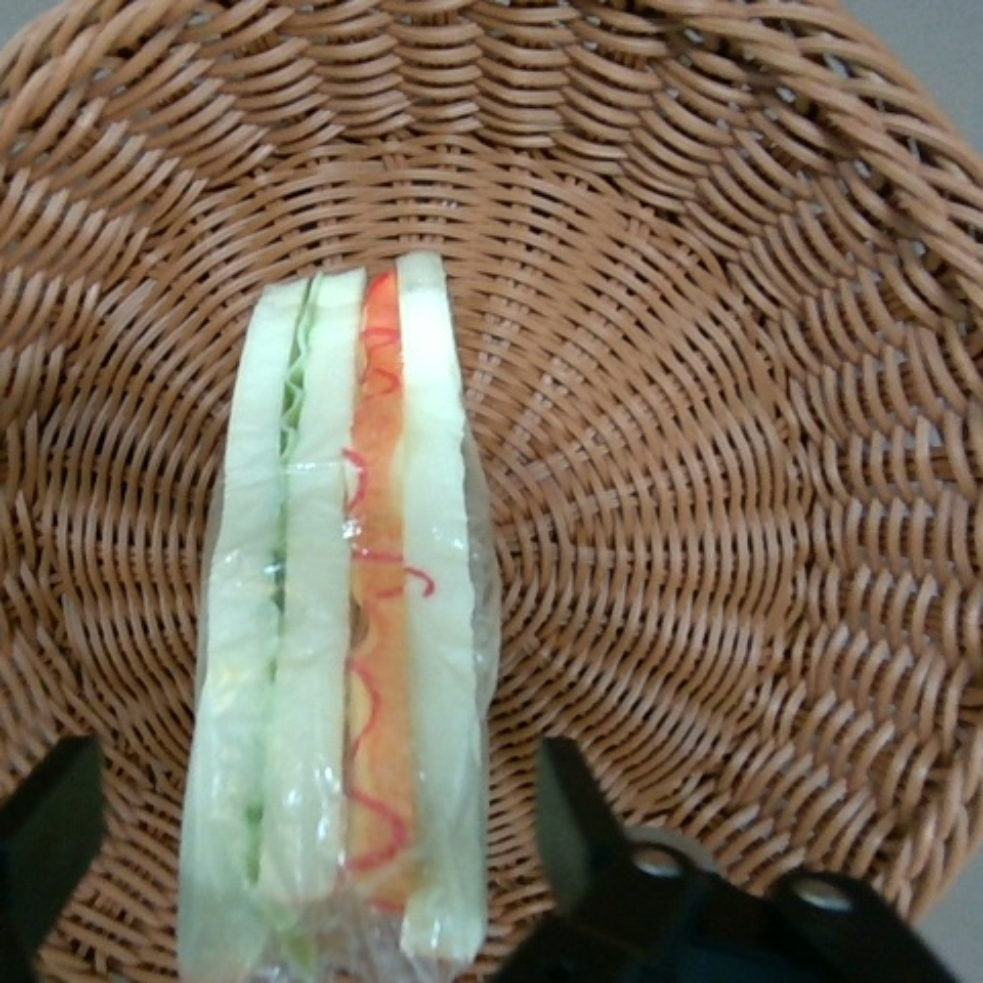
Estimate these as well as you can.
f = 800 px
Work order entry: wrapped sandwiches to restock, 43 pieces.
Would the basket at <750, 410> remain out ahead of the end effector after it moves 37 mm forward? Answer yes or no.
yes

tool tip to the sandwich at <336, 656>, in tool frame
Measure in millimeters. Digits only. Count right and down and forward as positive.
[+4, -31, -24]

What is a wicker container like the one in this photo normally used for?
Holding or carrying items

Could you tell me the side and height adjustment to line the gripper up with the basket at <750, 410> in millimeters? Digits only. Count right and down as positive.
[+111, -68]

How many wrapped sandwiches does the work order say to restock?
The work order says to restock 43 pieces.

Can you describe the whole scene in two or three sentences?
A layered sandwich in clear plastic wrap lies in a round, brown wicker basket. It has pale bread with a thin green layer and an orange-red layer between the slices. Dark gripper fingers reach in from the bottom corners of the view.

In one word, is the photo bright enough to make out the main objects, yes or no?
Yes

